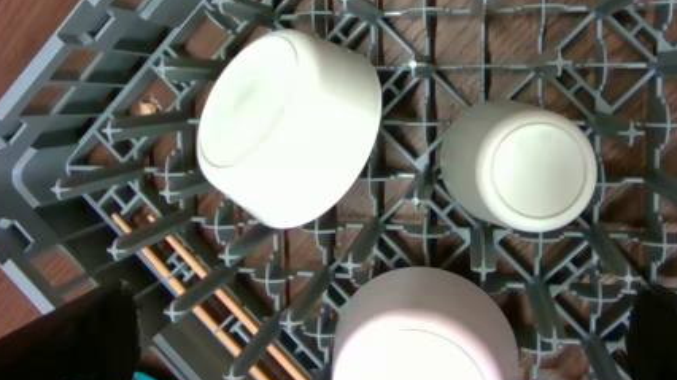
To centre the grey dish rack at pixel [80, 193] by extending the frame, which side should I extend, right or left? Left.
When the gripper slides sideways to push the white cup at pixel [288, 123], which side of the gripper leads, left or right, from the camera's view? Left.
